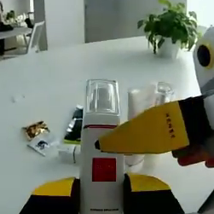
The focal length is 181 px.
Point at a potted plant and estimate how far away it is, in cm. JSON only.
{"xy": [171, 25], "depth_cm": 88.2}
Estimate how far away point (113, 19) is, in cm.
328.1
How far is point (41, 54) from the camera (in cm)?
114.0
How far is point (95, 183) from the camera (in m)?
0.10
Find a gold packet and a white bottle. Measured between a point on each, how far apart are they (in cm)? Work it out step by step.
Gold packet: at (37, 131), depth ≈ 44.6 cm
White bottle: at (101, 182), depth ≈ 9.8 cm
Gap across the image ≈ 15.7 cm
Depth gap = 44.6 − 9.8 = 34.8 cm
Straight-line distance = √(gap across the image² + depth gap²) = √(15.7² + 34.8²) = 38.2 cm
